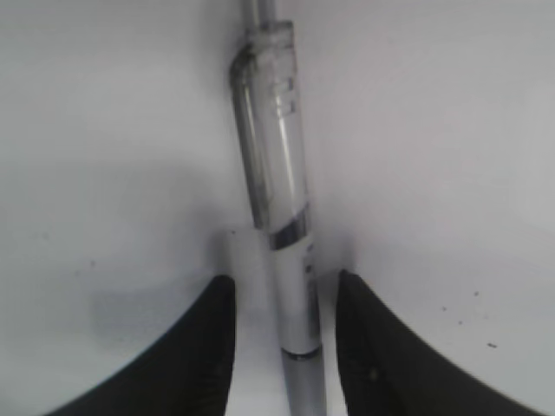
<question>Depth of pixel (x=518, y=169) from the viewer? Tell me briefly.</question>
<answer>Around 111 millimetres.</answer>
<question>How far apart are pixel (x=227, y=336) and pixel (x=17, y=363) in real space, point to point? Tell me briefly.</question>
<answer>Just about 66 millimetres.</answer>
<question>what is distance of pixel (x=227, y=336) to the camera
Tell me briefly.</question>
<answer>Roughly 105 millimetres.</answer>
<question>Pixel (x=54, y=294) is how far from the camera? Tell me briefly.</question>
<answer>Close to 116 millimetres.</answer>
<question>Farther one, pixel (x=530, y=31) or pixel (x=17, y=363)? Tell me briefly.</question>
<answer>Pixel (x=17, y=363) sits farther back.</answer>
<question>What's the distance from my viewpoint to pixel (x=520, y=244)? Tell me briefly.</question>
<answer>Estimated at 118 millimetres.</answer>
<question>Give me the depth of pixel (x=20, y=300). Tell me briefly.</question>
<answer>Estimated at 116 millimetres.</answer>
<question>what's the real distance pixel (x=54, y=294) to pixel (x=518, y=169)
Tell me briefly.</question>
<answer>127 millimetres or so.</answer>
